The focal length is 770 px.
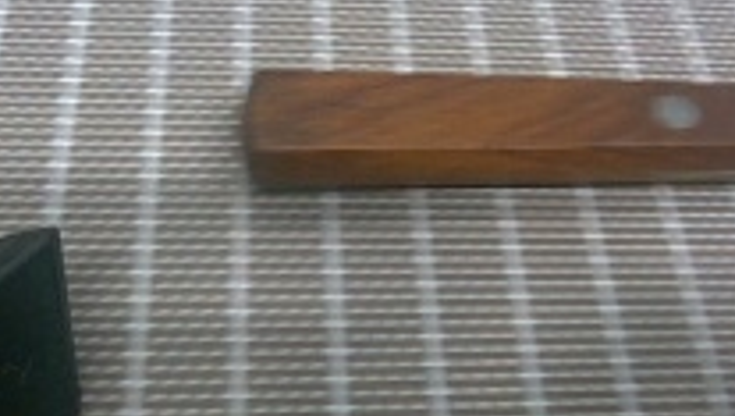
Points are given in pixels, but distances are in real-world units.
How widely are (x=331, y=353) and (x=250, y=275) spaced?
0.051 feet

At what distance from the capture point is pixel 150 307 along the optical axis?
102 millimetres

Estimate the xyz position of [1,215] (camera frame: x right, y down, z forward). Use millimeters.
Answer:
(-50, 1, 107)

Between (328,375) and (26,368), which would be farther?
(328,375)

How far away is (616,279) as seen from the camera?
0.360 feet

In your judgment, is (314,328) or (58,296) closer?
(58,296)

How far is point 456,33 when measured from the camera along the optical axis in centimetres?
13.0

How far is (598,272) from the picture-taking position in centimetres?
11.0

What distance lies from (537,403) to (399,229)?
31 mm

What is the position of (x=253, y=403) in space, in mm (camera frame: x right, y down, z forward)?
(-14, 25, 97)

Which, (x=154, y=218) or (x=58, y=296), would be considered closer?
(x=58, y=296)

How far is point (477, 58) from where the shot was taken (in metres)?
0.128

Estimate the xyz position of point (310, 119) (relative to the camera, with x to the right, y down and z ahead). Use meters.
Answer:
(-0.008, -0.012, 0.109)

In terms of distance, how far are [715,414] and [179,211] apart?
0.257ft

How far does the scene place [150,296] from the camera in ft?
0.337

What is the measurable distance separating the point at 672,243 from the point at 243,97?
6.8 centimetres

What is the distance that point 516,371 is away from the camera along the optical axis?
102 mm

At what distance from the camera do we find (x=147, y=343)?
0.327 feet

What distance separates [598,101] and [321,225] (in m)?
0.045

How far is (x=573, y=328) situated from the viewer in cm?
10.6
